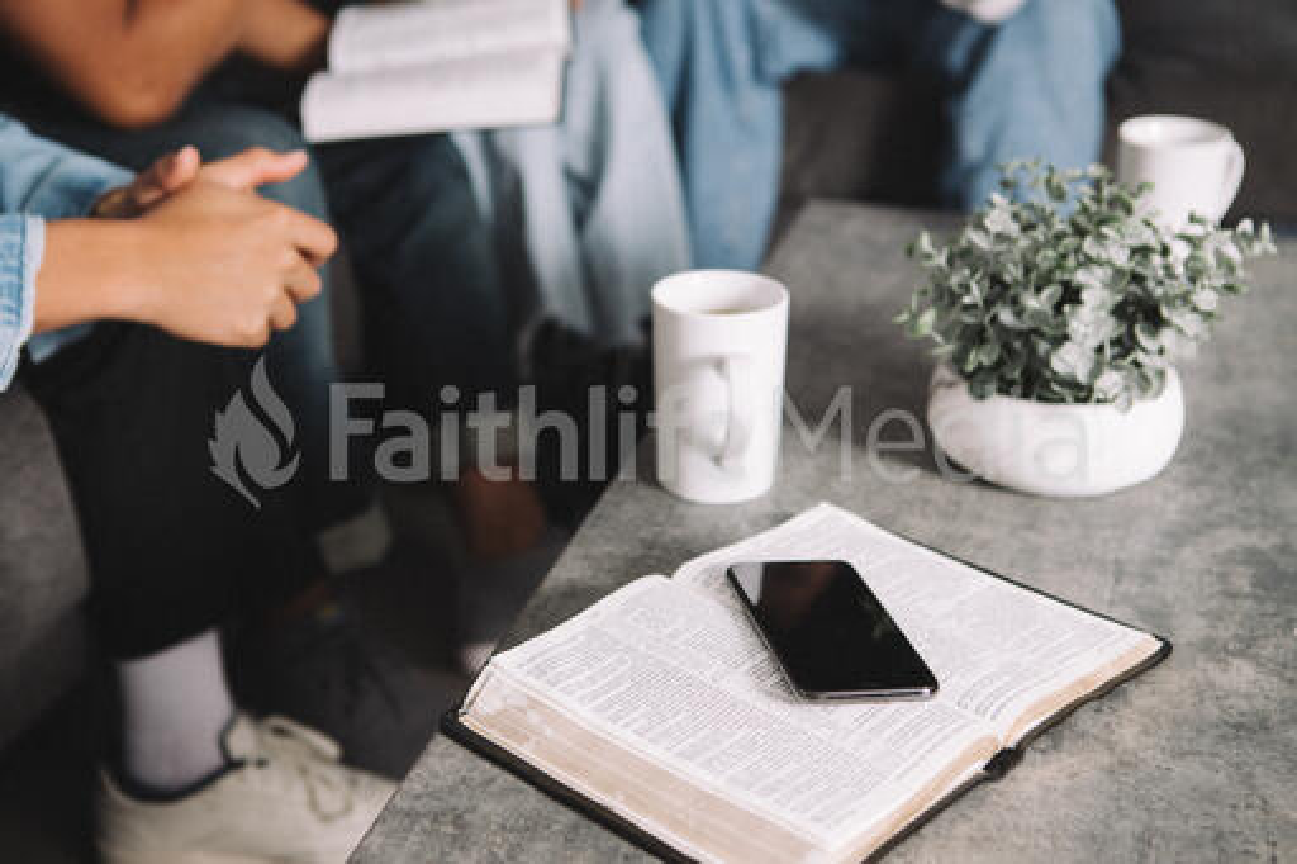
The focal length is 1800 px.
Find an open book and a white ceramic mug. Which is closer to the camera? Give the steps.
Open book: at (766, 748), depth ≈ 82.4 cm
White ceramic mug: at (718, 383), depth ≈ 102.2 cm
Comparison: 82.4 < 102.2
Answer: open book
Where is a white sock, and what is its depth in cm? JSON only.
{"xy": [173, 715], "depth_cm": 126.0}
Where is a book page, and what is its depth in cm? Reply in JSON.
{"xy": [735, 715], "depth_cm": 84.3}
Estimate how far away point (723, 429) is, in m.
1.024
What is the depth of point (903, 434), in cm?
111.3
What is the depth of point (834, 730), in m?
0.833
